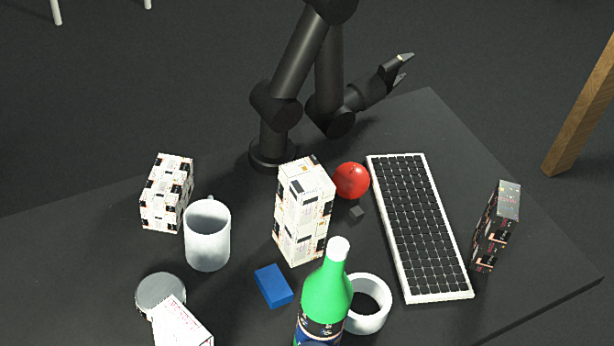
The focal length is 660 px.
Operator: what depth is the box seen at (302, 210) at
Robot: approximately 1.11 m
Operator: Camera-to-bottle seen at (325, 298) range?
Robot: approximately 0.96 m
Operator: Find the depth of the point at (314, 243).
Robot: approximately 1.21 m
